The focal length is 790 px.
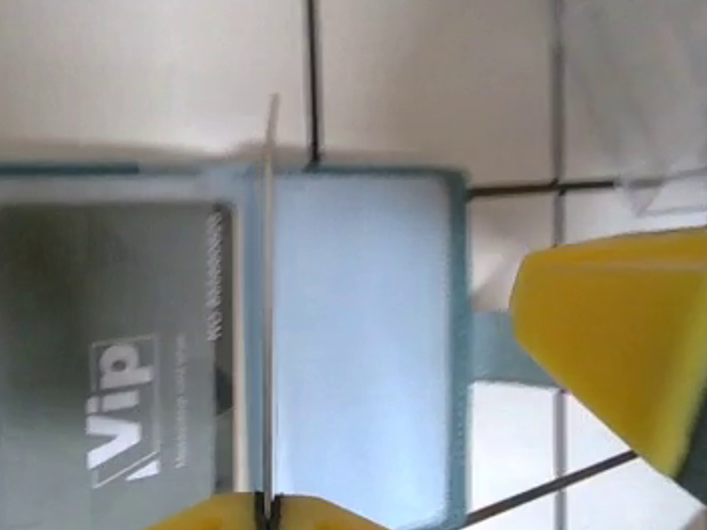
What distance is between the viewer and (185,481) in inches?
6.75

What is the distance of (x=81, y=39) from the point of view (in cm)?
16.0

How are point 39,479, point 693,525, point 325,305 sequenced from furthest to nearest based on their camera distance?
point 693,525 → point 325,305 → point 39,479

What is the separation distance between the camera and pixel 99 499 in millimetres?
158

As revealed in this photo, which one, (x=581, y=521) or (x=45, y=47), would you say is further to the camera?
(x=581, y=521)

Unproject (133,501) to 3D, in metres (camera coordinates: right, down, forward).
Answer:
(-0.046, 0.050, 0.163)

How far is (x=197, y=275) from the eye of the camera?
0.170 metres

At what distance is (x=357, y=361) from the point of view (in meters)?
0.203

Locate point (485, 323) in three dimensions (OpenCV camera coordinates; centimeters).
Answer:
(3.9, 1.7, 24.7)

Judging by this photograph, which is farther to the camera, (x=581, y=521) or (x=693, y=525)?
(x=693, y=525)

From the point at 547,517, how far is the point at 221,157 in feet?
0.561

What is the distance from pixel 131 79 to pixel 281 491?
0.102m

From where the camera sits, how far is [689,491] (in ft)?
0.434

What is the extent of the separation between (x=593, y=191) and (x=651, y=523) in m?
0.133

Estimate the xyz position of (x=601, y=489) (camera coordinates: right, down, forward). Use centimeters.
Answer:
(8.7, 7.9, 29.4)

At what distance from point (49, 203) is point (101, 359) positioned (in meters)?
0.033

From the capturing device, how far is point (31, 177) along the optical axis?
0.151 m

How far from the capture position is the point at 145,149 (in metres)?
0.171

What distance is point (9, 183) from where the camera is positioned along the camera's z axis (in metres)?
0.146

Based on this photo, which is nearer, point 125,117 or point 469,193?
point 125,117

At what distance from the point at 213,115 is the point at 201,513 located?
0.383 ft

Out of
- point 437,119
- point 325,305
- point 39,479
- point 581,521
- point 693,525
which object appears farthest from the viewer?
point 693,525

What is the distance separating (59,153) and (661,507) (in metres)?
0.268
